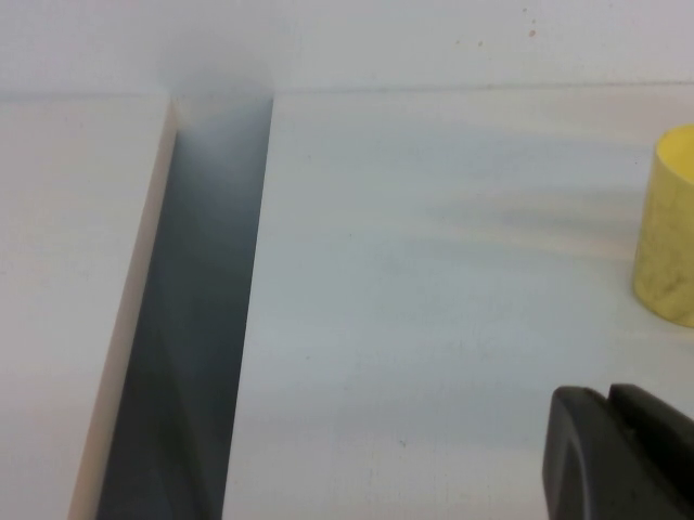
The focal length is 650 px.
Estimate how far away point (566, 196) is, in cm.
45.2
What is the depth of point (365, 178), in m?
0.48
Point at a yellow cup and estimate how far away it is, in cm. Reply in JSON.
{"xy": [669, 233], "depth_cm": 31.3}
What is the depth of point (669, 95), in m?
0.57
